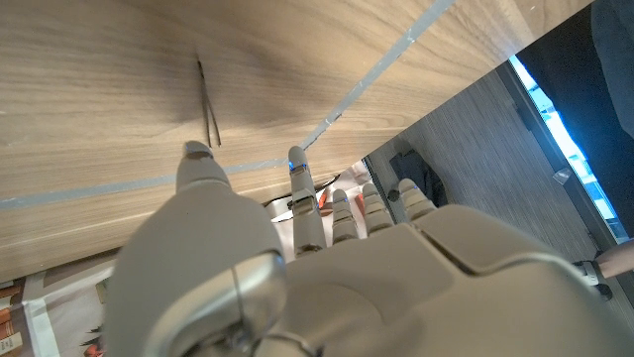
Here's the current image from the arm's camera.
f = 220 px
distance pixel (x=286, y=90) and pixel (x=289, y=125)
a: 5.2 cm
b: 7.7 cm
Answer: a
How far is pixel (x=241, y=185) to pixel (x=314, y=141)?
a: 27.0 cm
b: 56.6 cm
c: 12.8 cm
Answer: c
What's the depth of pixel (x=256, y=167) in this frame?
a: 19.1 cm
b: 13.1 cm
c: 28.0 cm
d: 8.9 cm
Answer: c
What is the depth value of pixel (x=241, y=185)?
a: 62.0 cm
b: 32.3 cm
Answer: b
For this photo, is pixel (x=78, y=129) or pixel (x=289, y=125) closer to the camera?
a: pixel (x=289, y=125)
b: pixel (x=78, y=129)
Answer: b
Camera distance of pixel (x=314, y=141)?
a: 55.9 cm
b: 114.2 cm
c: 233.3 cm
d: 27.4 cm
Answer: d
